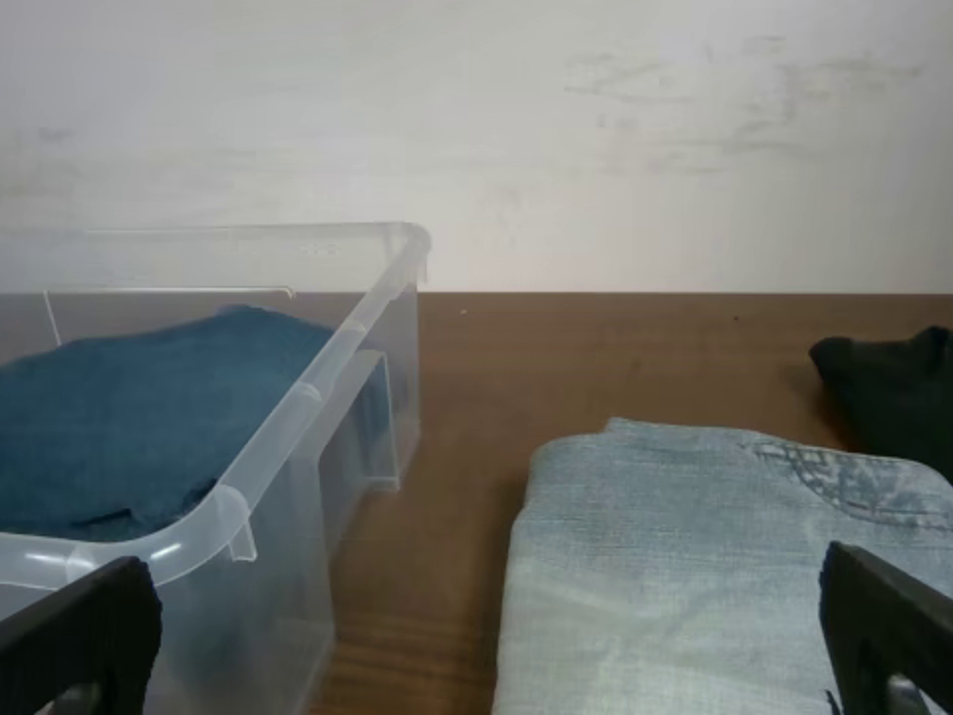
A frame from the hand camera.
1. If the image were cropped to keep only x >= width / 2, would the part of the teal garment @ <74, 445> be cut out?
yes
2. If the grey jeans @ <681, 519> were knocked straight sideways toward the farther of the photo's left and right edges, which edge would it head for, left or right?
left
